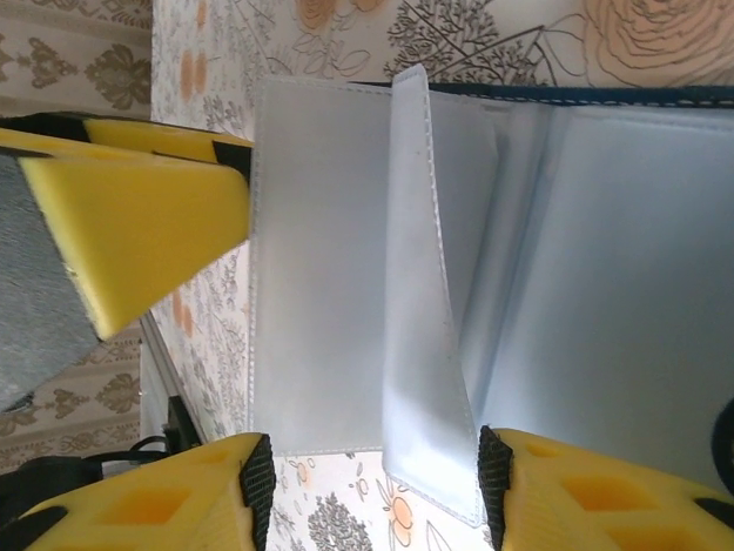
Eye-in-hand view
**how far is it pixel column 527, row 481 to pixel column 122, row 395
(A) 0.358m (B) 0.710m**
B

**How far from the camera would you say pixel column 658, row 336 is?
(A) 0.089m (B) 0.167m**
A

**How far are pixel column 669, row 221 and the loose sleeve leaf near column 426, row 289 from each other?
(A) 0.048m (B) 0.026m**
A

**How far is pixel column 658, row 336 to pixel column 719, row 108?
(A) 0.042m (B) 0.070m**
A

**How far back from the lens is pixel column 600, row 336?
(A) 0.066m (B) 0.098m (C) 0.044m (D) 0.030m**
B

**Check whether the distance from the camera to the loose sleeve leaf near column 426, row 289 exceeds 0.07m.
(A) Yes (B) No**
A

**what is distance of pixel column 260, row 326 to the camera
(A) 0.075m (B) 0.036m (C) 0.052m (D) 0.108m**
D

